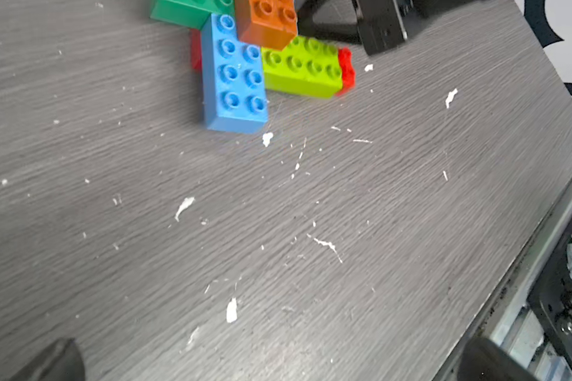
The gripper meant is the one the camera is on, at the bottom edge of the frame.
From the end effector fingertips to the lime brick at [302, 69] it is 8.3 in.
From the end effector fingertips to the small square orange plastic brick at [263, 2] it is 8.2 in.
